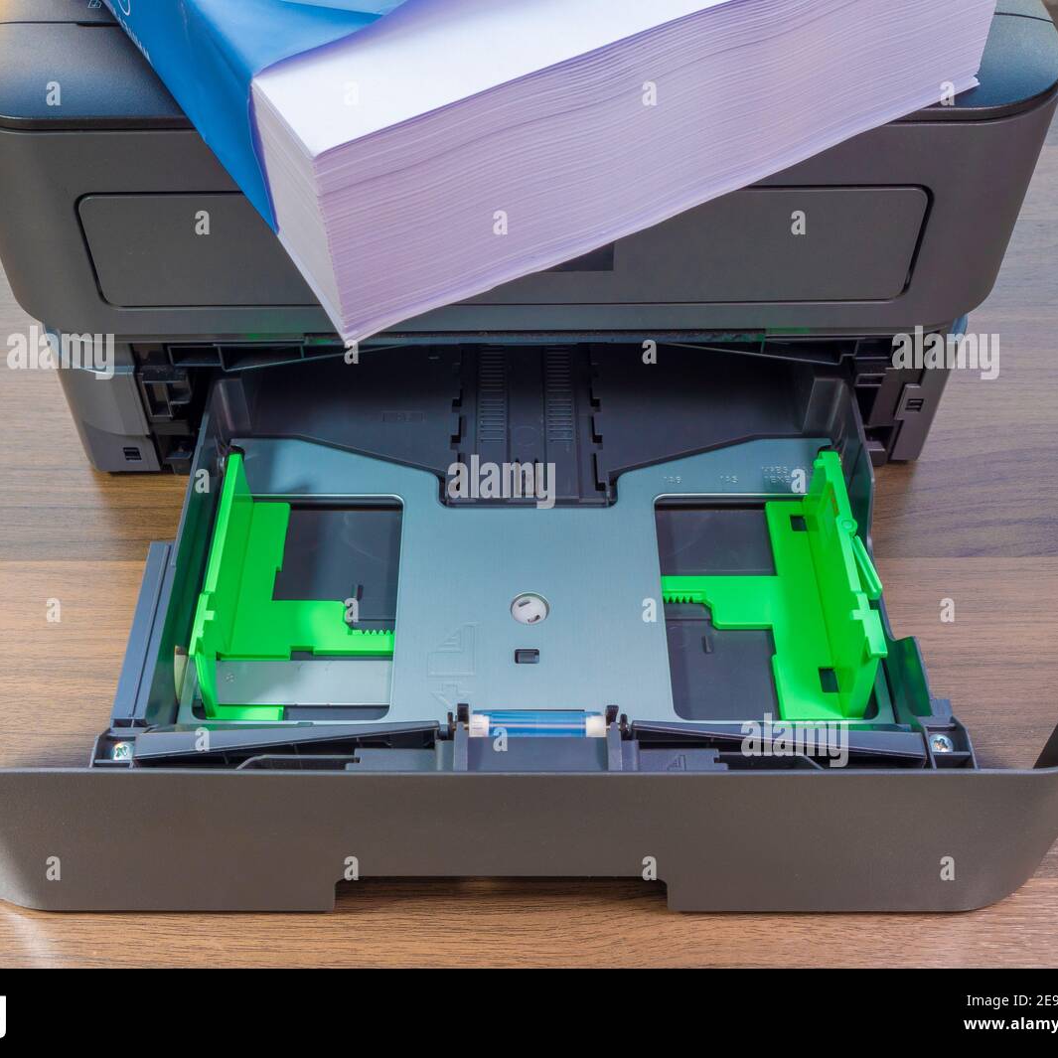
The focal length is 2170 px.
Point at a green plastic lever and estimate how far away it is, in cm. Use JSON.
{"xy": [806, 602], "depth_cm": 73.4}
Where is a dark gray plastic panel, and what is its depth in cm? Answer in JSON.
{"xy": [506, 823], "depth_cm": 64.3}
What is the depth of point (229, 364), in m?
0.752
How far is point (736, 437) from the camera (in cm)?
77.6
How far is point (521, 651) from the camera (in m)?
0.709
